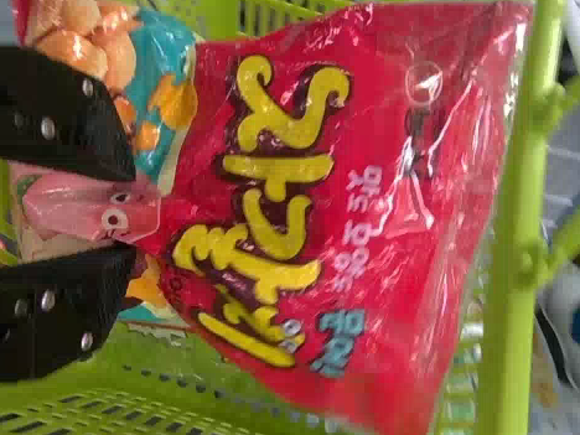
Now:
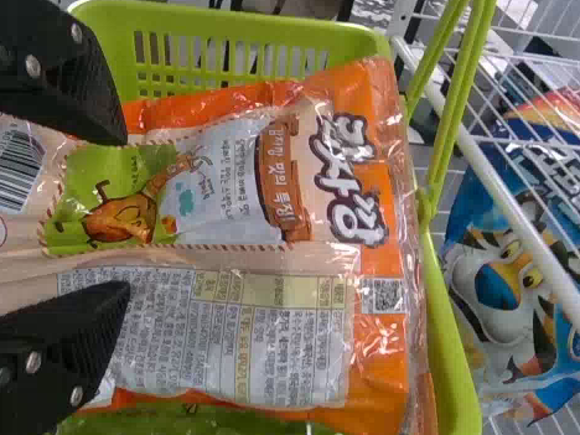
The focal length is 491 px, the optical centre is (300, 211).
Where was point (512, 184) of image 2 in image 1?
out of view
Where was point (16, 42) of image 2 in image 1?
on the gripper
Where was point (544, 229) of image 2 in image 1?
out of view
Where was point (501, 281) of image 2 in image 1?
out of view
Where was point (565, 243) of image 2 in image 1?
out of view
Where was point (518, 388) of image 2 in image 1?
out of view
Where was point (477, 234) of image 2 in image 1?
out of view
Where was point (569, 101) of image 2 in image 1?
out of view
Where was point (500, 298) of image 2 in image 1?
out of view
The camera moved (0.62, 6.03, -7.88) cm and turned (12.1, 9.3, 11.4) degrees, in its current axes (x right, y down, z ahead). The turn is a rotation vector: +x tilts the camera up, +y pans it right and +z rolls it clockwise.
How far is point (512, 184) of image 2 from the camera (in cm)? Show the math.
Match in image 1: out of view, so can't triangulate
Estimated depth ≈ 49.6 cm
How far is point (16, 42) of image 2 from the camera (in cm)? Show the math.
Match in image 1: it moves with the camera, so can't triangulate
Estimated depth ≈ 11.9 cm
